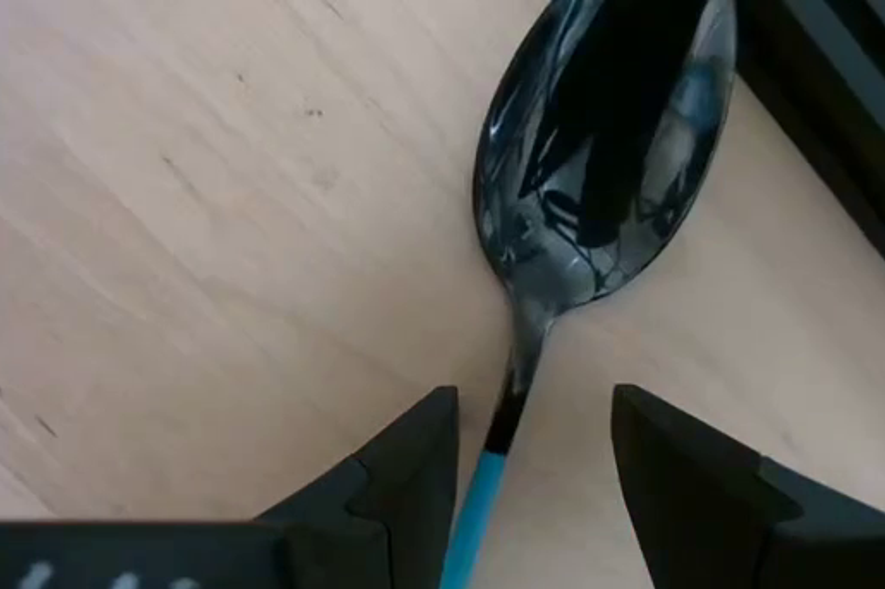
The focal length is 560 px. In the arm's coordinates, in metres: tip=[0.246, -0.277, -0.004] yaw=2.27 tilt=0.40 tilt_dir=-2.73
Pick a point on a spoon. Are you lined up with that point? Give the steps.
Spoon: at (607, 112)
Spot straight below the gripper: (528, 404)
Offset right in the image: about 0.011 m
Offset up in the image: about 0.055 m
Image right, in the arm's axes = (cos(yaw), sin(yaw)) = (cos(2.27), sin(2.27)) = (-0.644, 0.765)
Image up, in the arm's axes = (-sin(yaw), cos(yaw)) = (-0.765, -0.644)
Move = offset right * image right + offset up * image up = 0.011 * (-0.644, 0.765) + 0.055 * (-0.765, -0.644) = (-0.049, -0.027) m
Target = tip + move = (0.246, -0.277) + (-0.049, -0.027) = (0.197, -0.304) m
Distance to move = sqrt((-0.049)^2 + (-0.027)^2) = 0.056 m
Lined up (within 0.02 m)? 0.056 >= 0.02, so no
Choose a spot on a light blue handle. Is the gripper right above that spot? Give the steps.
Light blue handle: at (482, 495)
Spot straight below the gripper: (528, 404)
Offset right in the image: about -0.010 m
Offset up in the image: about -0.018 m
Image right, in the arm's axes = (cos(yaw), sin(yaw)) = (cos(2.27), sin(2.27)) = (-0.644, 0.765)
Image up, in the arm's axes = (-sin(yaw), cos(yaw)) = (-0.765, -0.644)
Move = offset right * image right + offset up * image up = -0.010 * (-0.644, 0.765) + (-0.018) * (-0.765, -0.644) = (0.020, 0.004) m
Target = tip + move = (0.246, -0.277) + (0.020, 0.004) = (0.266, -0.273) m
Distance to move = sqrt(0.020^2 + 0.004^2) = 0.02040 m
Lined up (within 0.02 m)? 0.02040 >= 0.02, so no
